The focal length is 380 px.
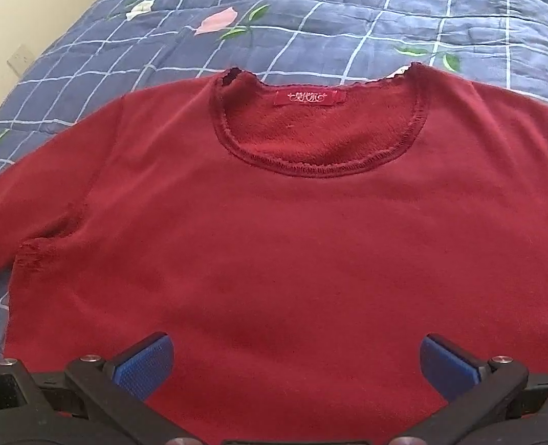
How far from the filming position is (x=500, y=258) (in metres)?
0.182

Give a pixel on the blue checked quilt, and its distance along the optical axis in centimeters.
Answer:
(472, 10), 31.3 centimeters

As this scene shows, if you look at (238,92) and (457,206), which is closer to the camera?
(457,206)

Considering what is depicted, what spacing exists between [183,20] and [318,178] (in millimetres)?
294

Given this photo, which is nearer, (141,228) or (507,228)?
(507,228)

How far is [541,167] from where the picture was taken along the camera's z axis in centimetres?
20.2

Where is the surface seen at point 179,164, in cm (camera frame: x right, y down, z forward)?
(-6.9, -4.2, 27.3)

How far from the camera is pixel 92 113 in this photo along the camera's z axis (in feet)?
1.087

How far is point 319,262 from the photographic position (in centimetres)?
21.1

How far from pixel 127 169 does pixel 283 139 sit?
124 millimetres

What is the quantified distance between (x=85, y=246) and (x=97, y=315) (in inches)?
2.10

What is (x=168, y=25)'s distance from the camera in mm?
402

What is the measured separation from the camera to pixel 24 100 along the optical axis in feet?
1.344

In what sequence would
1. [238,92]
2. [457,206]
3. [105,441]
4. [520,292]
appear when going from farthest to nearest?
[238,92] → [457,206] → [520,292] → [105,441]

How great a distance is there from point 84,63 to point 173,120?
0.754 feet

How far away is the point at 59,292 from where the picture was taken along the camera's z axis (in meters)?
0.242

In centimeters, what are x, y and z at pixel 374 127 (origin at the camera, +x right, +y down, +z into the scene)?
(7.1, -6.9, 26.1)

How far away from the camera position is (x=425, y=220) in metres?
0.212
